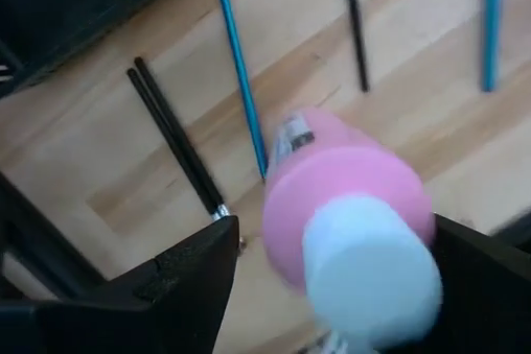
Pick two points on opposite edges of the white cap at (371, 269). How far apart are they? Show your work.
Actual span ≈ 2.5 cm
Opposite edges: (307, 285), (431, 255)
Span in pixels = √((431 - 307)² + (285 - 255)²) = 128 px
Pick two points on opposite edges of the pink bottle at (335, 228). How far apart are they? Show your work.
Actual span ≈ 4.7 cm
Opposite edges: (263, 237), (431, 217)
Span in pixels = √((431 - 263)² + (237 - 217)²) = 169 px
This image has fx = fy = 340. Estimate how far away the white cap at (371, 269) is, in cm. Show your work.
Distance = focal length × actual span / span in pixels = 340 × 2.5 / 128 = 6.6 cm
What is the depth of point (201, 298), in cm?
7.6
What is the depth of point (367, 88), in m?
0.216
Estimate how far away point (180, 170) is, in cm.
22.6
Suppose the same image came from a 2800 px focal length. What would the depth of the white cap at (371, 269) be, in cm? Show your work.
Distance = focal length × actual span / span in pixels = 2800 × 2.5 / 128 = 54.7 cm
